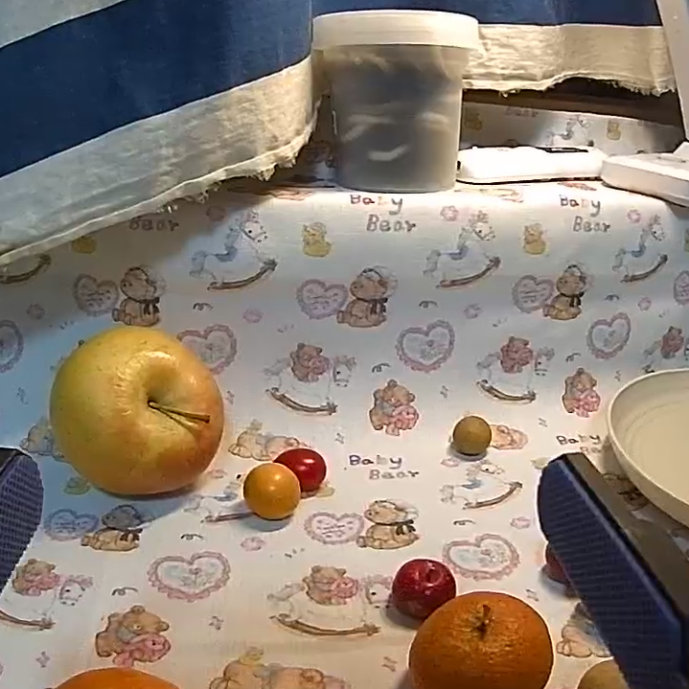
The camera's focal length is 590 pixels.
(1) Robot gripper fingers open to 4 cm: is the yellow apple too wide to fit between them? Answer in JSON.
Solution: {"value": true}
(2) State which way the yellow apple must move sideways for it to be horizontally centred in the photo. Answer in JSON.
Solution: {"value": "right"}
